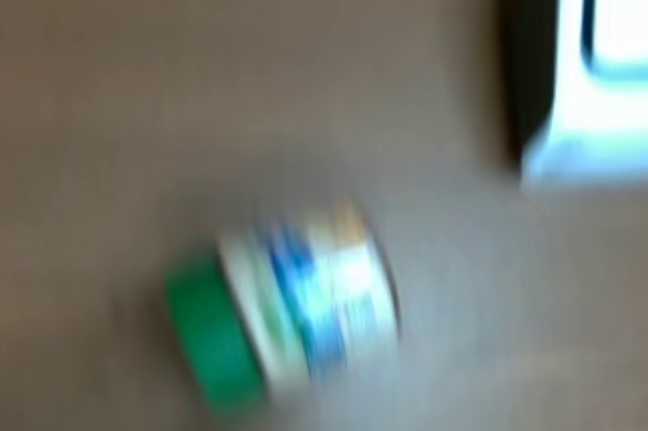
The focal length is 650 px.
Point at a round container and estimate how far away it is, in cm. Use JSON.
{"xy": [281, 305], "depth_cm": 25.1}
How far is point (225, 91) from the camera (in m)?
0.328
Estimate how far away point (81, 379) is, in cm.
30.8
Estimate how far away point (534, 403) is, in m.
0.322
